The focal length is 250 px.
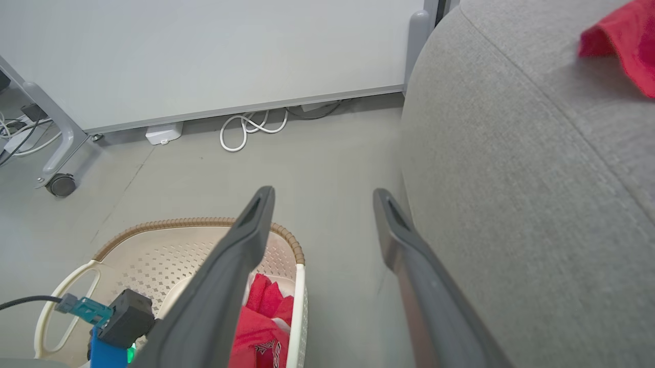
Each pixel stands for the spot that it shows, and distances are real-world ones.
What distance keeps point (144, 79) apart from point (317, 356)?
27.86 inches

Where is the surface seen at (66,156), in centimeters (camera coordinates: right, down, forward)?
(-71.5, -7.1, 65.4)

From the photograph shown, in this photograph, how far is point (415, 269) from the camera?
0.228ft

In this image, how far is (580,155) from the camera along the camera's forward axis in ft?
0.369

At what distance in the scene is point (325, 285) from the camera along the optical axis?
0.419 m

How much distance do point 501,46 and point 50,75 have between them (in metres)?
0.918

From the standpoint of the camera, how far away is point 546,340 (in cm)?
10.7

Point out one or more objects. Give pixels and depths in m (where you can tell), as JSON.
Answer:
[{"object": "black caster", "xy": [60, 185], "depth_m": 0.627}, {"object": "pale wall panel", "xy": [204, 50], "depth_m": 0.550}, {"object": "looped white cable", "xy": [241, 135]}, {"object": "smooth grey floor", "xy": [204, 169], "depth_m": 0.640}, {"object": "small white box", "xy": [164, 134], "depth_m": 0.726}, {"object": "grey frame leg", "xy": [67, 140], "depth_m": 0.672}]

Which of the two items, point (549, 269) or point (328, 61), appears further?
point (328, 61)

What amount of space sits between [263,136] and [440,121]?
1.801 feet

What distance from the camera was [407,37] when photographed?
1.779ft

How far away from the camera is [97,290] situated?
316 mm

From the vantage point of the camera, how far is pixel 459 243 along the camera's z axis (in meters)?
0.189

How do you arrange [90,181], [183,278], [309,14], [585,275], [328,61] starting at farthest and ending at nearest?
[90,181] → [328,61] → [309,14] → [183,278] → [585,275]

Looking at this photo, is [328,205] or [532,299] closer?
[532,299]

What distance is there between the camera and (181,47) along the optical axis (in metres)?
0.542

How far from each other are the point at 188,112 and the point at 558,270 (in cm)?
77.4

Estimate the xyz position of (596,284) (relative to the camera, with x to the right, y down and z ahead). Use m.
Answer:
(0.109, 0.041, 0.093)
